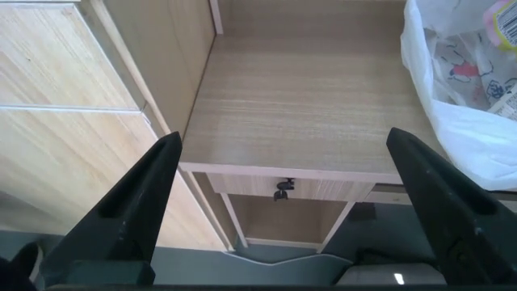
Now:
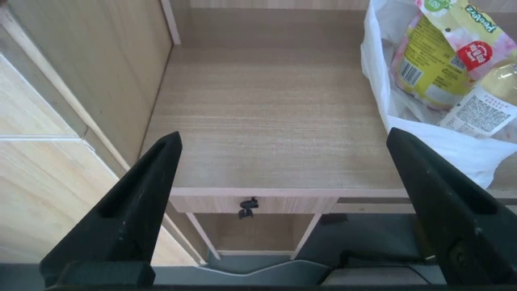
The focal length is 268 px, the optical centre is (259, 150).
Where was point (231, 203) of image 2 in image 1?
[267, 184]
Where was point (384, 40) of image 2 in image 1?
[426, 29]
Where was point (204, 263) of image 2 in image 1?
[232, 249]
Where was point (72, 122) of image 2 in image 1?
[135, 95]
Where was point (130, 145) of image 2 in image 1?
[177, 123]
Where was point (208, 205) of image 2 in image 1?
[244, 185]
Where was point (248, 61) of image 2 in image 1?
[287, 50]
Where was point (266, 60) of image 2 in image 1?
[305, 49]
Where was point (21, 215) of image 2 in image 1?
[78, 186]
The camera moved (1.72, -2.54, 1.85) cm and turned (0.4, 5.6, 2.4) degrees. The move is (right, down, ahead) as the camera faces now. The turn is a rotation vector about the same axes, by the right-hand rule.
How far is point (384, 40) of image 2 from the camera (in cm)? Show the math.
In image 1: (426, 29)
Lens distortion: small
Corrected for the turn = (426, 29) rotated by (-0.4, -5.6, -2.4) degrees = (386, 32)
Disparity in y = 32 - 40 = -8 px, too small to triangulate
Depth: about 52.7 cm
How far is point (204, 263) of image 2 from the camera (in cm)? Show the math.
In image 1: (232, 249)
Lens distortion: small
Corrected for the turn = (232, 249) rotated by (-0.4, -5.6, -2.4) degrees = (209, 254)
Disparity in y = 254 - 263 = -9 px, too small to triangulate
Depth: about 96.9 cm
